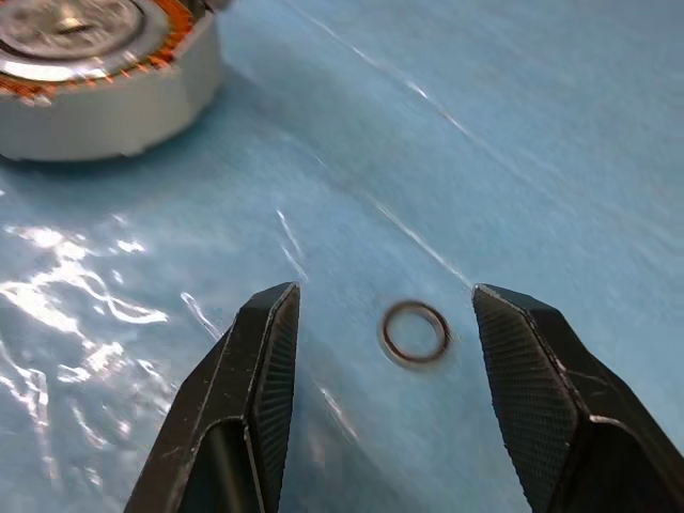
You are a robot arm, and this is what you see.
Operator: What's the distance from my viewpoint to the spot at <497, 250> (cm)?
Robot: It's 15.8 cm away.
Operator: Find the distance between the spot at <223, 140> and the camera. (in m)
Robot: Roughly 0.175 m from the viewpoint.
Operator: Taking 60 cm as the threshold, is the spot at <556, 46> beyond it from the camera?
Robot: no
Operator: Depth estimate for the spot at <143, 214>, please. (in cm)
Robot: Depth: 15.2 cm.
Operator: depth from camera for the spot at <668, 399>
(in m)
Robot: 0.130 m or so.
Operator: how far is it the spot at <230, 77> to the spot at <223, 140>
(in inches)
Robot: approx 1.7 in
